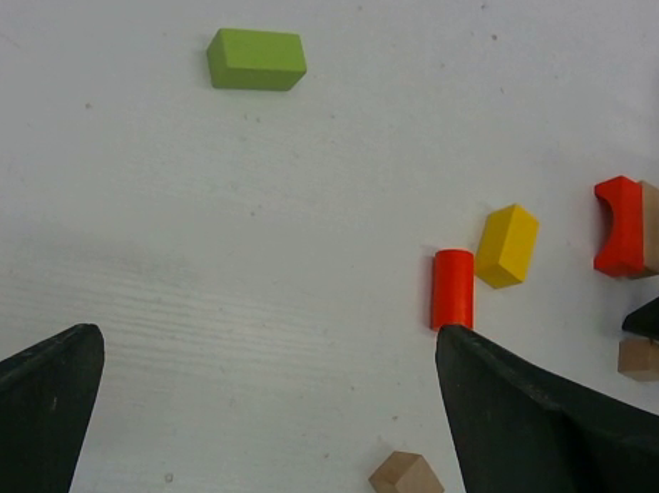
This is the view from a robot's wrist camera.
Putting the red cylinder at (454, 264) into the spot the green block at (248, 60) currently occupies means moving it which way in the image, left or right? Left
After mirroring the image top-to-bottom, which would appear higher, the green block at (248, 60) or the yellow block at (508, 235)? The yellow block
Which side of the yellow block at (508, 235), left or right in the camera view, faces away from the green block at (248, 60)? Right
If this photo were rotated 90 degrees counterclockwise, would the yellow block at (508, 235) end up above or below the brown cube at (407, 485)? Above
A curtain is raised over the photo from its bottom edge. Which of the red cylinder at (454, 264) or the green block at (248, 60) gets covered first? The red cylinder
